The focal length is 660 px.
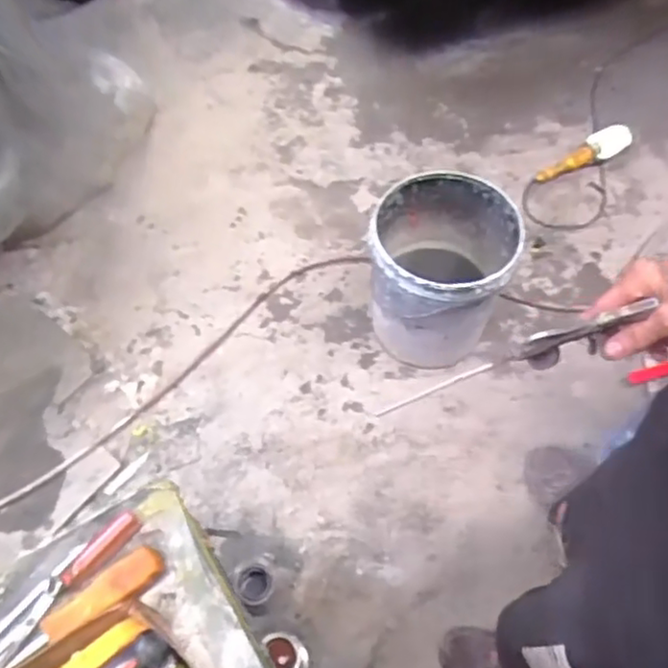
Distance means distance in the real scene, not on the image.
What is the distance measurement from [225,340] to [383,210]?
19.01 inches

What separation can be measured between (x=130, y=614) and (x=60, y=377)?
1.086 metres

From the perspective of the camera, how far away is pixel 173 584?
23.26 inches

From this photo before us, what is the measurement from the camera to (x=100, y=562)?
592 millimetres

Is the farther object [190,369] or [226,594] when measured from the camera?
[190,369]

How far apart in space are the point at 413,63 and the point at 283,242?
704mm

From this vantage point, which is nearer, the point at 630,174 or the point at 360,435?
the point at 360,435

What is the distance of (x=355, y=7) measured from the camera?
1.890 meters

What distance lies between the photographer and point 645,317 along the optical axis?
54.7cm

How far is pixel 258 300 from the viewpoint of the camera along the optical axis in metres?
1.594

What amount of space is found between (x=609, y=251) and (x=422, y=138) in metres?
0.582

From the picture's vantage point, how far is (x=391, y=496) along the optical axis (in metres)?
1.360

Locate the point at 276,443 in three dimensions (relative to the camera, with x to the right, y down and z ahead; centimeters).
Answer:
(-12.3, 23.7, 141.7)

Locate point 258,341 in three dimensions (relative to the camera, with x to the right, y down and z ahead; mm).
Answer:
(-176, 17, 1534)

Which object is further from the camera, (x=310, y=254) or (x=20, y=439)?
(x=310, y=254)

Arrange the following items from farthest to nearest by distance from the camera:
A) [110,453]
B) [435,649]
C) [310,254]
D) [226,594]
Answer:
[310,254], [110,453], [435,649], [226,594]

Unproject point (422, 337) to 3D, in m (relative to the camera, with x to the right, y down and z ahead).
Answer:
(0.187, 0.007, 1.379)

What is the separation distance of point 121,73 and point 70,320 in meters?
0.775

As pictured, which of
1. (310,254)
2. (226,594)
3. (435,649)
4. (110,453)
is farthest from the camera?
(310,254)

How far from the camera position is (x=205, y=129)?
179.4 cm

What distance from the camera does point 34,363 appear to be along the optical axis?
1.486m

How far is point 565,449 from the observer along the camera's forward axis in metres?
1.362

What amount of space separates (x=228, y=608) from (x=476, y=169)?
150.3 centimetres
